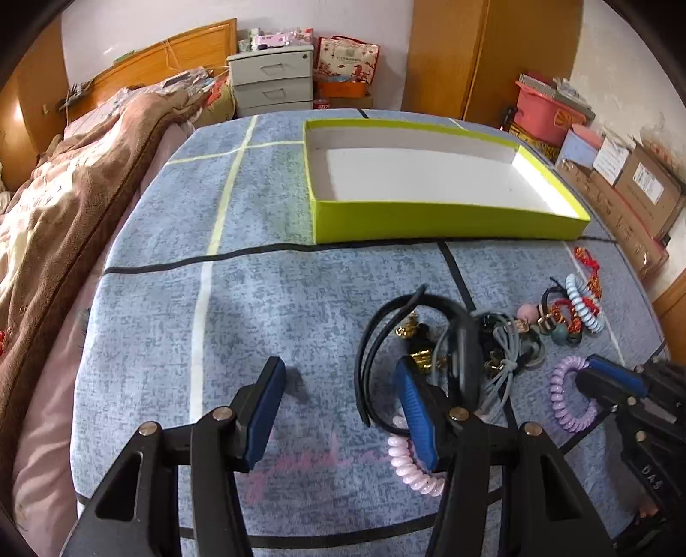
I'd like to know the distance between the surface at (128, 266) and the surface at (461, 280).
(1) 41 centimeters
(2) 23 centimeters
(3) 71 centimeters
(2) 23 centimeters
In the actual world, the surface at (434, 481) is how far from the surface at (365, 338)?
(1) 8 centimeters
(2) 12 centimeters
(1) 8 centimeters
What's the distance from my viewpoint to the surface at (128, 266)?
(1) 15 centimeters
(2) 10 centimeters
(1) 15 centimeters
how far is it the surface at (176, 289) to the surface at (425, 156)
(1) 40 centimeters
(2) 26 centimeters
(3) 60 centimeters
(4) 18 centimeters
(2) 26 centimeters
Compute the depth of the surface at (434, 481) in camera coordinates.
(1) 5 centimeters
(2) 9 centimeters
(2) 9 centimeters
